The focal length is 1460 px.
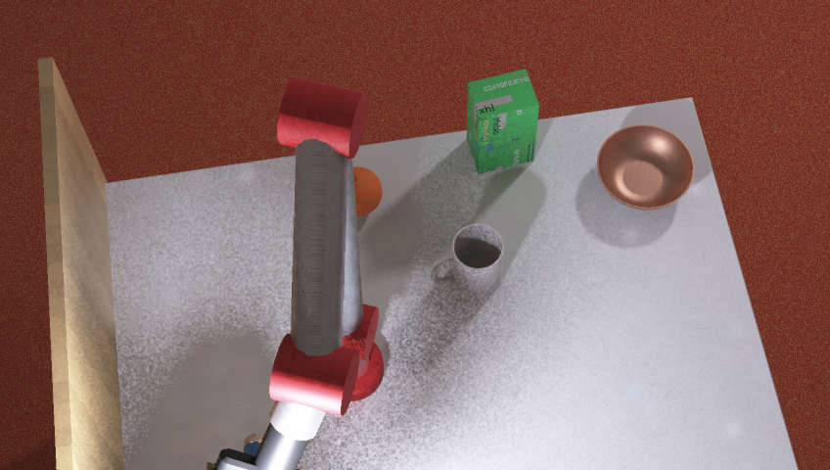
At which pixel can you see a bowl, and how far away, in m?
(645, 166), 2.307 m

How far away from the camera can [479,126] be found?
218.8 cm

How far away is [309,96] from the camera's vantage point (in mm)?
1568

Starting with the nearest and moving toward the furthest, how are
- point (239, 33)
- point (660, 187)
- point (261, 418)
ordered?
point (261, 418) < point (660, 187) < point (239, 33)

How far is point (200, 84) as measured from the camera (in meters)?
3.34

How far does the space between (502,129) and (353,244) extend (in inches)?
19.28

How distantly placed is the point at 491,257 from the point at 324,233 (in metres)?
0.69

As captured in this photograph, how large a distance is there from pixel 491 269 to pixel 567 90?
4.105ft

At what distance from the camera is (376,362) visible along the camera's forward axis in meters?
2.13

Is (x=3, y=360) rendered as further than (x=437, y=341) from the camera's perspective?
Yes

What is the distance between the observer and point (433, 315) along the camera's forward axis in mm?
2204

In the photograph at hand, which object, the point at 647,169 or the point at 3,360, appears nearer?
the point at 647,169

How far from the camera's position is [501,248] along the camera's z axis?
2155mm

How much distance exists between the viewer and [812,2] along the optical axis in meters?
3.40

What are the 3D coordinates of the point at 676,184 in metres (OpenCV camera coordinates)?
(0.409, -0.079, 2.281)

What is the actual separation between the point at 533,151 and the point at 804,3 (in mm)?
1382

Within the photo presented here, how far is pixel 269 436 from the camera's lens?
1631 mm

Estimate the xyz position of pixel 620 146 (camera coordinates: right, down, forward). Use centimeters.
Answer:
(32.4, -14.0, 230.7)
